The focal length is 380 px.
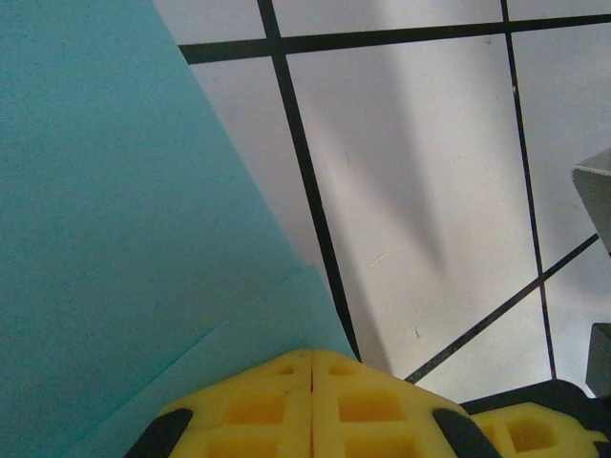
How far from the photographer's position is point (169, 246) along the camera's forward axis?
0.250 feet

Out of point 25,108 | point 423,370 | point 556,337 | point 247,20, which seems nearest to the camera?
point 25,108

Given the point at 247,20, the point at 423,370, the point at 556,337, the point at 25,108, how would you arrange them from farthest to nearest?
the point at 556,337 > the point at 423,370 > the point at 247,20 > the point at 25,108

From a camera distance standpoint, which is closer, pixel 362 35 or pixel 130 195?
pixel 130 195

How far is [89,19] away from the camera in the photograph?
0.220 feet

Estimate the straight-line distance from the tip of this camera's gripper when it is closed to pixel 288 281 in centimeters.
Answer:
2.3

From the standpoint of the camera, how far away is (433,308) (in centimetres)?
12.1

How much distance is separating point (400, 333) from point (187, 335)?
6.4 centimetres

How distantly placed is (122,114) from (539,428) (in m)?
0.120

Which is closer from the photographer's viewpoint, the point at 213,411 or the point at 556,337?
the point at 213,411

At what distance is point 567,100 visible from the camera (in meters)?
0.163

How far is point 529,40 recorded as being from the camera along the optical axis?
145 mm

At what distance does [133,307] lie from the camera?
0.073m

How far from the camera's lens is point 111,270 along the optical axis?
71 millimetres

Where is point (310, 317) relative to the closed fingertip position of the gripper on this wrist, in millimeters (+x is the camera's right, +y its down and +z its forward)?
(0, -13, 1)

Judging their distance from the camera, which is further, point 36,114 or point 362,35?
point 362,35

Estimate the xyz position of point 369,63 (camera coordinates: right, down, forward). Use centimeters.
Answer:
(1.8, -4.6, 10.3)

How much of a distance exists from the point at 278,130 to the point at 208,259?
34 mm

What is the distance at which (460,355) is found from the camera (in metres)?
0.130

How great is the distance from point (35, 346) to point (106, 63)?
5.2cm

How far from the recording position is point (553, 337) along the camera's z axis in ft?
0.541

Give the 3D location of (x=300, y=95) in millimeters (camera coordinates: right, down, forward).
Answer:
(-1, -33, 91)

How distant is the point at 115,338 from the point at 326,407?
42 millimetres

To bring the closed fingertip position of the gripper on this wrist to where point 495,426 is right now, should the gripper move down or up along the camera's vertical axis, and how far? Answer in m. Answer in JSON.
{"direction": "down", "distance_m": 0.017}

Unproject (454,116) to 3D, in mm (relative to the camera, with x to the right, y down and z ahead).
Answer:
(49, -37, 123)

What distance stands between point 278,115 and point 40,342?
65 mm

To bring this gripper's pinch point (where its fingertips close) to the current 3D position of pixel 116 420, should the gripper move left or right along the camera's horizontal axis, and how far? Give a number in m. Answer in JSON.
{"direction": "left", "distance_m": 0.037}
